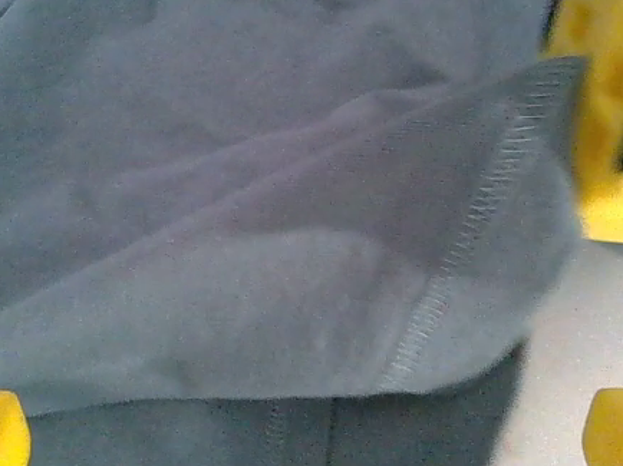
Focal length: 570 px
| point column 612, row 341 depth value | 19cm. |
| lens-to-point column 610, row 397 distance | 9cm. |
| point column 61, row 238 observed depth | 21cm. |
| point column 396, row 43 camera distance | 25cm. |
